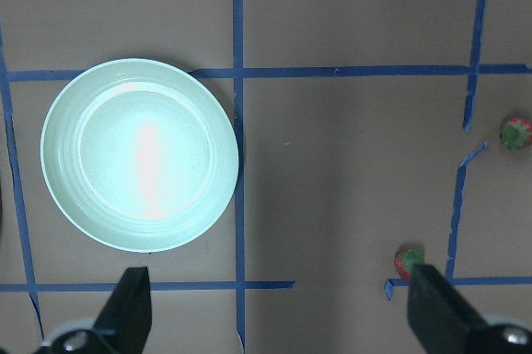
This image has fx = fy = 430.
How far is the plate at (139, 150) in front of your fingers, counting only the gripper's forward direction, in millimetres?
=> 292 millimeters
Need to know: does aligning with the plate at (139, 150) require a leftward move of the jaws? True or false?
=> true
